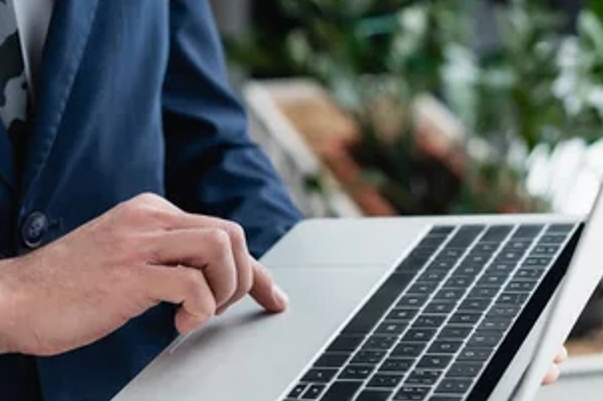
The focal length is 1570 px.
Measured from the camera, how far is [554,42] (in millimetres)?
2912

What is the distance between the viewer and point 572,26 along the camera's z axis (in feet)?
10.1

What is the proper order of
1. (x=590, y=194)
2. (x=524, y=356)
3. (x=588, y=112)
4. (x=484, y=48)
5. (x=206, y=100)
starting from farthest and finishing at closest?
(x=484, y=48) → (x=590, y=194) → (x=588, y=112) → (x=206, y=100) → (x=524, y=356)

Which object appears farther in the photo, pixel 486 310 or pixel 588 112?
pixel 588 112

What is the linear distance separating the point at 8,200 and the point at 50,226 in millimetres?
39

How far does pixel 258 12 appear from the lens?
4.80m

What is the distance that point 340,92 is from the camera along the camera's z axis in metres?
2.88

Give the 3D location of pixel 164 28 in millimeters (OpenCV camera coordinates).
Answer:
(-111, -139, 1277)

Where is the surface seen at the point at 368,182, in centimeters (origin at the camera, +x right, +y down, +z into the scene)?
(12, -3, 272)

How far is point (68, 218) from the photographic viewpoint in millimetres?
1164

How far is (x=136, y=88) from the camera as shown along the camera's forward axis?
1227mm

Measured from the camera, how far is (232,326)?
3.74ft

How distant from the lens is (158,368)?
1.06 metres

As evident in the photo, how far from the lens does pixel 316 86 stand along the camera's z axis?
3.50 meters

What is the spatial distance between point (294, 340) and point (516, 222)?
0.28 meters

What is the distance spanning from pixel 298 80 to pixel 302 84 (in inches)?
4.5

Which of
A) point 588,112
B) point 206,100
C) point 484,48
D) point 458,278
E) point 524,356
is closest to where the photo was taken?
point 524,356

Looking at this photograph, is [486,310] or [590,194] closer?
[486,310]

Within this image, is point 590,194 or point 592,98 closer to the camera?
point 592,98

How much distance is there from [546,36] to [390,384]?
1600 millimetres

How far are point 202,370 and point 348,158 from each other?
2024 millimetres

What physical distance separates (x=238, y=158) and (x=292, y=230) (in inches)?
3.8

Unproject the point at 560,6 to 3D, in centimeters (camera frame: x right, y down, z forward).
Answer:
(51, -39, 316)
